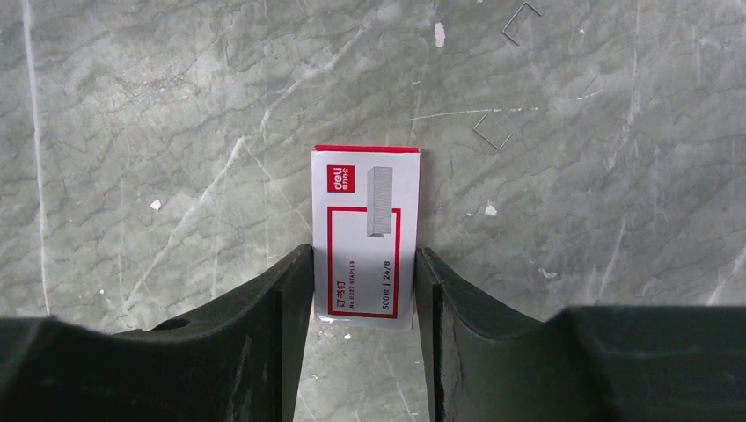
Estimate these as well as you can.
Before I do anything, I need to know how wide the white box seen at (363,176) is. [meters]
0.038 meters
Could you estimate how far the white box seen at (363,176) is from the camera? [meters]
0.137 meters
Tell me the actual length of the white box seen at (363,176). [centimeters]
6.8 centimeters
